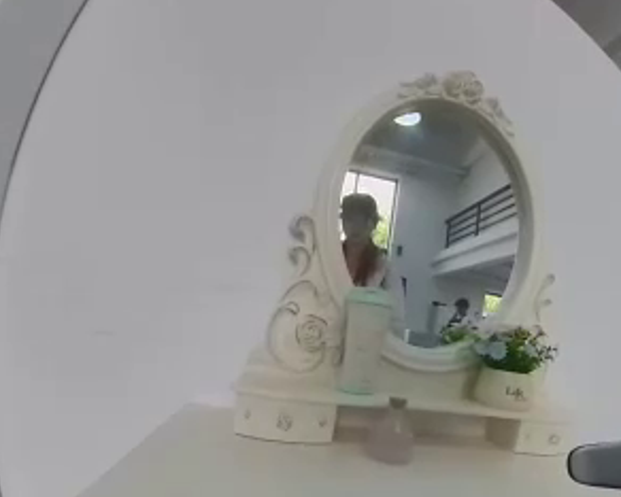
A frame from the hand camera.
<question>Is it the surface at (566, 272) or the tabletop at (326, 485) that's closer to the camera? Reply in plain English.</question>
<answer>That would be the tabletop at (326, 485).</answer>
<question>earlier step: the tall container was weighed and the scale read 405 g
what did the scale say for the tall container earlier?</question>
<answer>the scale read 405 g.</answer>
<question>Quick sanity check: the surface at (118, 404) more than 90 cm out from the camera? Return a boolean.</question>
<answer>False</answer>
<question>Depth order question: does the surface at (171, 219) come after the surface at (611, 453) going away from the camera? Return a boolean.</question>
<answer>True</answer>
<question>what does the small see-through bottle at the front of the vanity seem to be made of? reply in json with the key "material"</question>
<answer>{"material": "glass or clear plastic"}</answer>
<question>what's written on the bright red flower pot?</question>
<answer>the flower pot is actually cream or off-white, not bright red, and the writing on it looks like "life".</answer>
<question>From this vantage point, how far off is the surface at (230, 151)? Reply in plain English.</question>
<answer>Around 71.9 cm.</answer>
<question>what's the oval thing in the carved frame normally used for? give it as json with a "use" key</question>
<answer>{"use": "looking at your reflection"}</answer>
